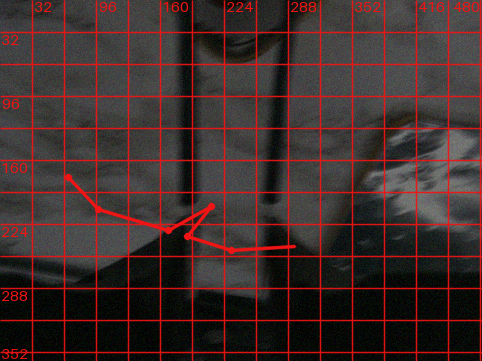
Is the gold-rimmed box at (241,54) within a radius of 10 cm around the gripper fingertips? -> yes
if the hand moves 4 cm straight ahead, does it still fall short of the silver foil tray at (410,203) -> yes
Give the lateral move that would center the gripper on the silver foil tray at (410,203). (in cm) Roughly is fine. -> My estimate is 15 cm to the right.
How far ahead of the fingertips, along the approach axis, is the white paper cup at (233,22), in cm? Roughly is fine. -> About 5 cm.
